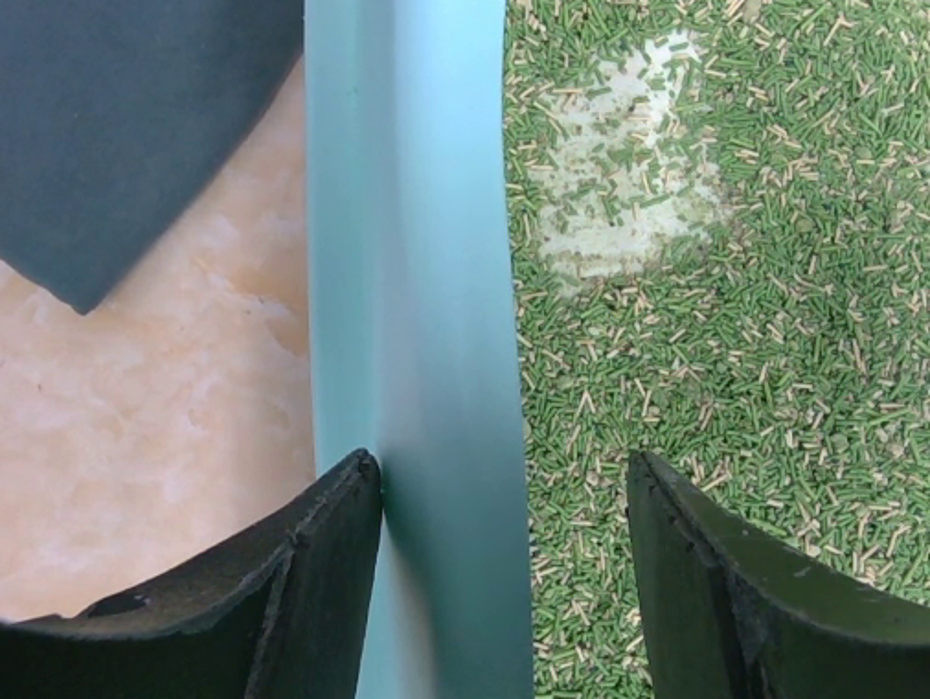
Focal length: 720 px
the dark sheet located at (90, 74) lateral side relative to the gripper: Left.
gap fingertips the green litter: 19 cm.
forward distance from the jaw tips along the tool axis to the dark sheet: 14 cm.
